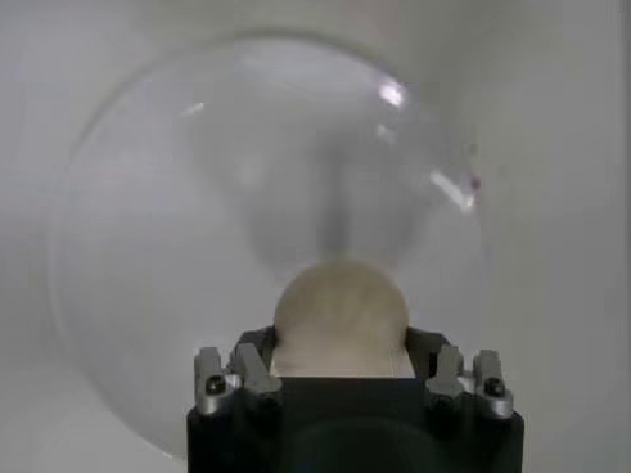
- Between the point at (613, 25) and the point at (27, 197), which is further from where the shot was taken?
- The point at (613, 25).
- What's the range from the camera to the point at (58, 40)?
- 0.318 m.
- is the point at (312, 23) closer than 0.1 m to the camera
Yes or no?
- No.
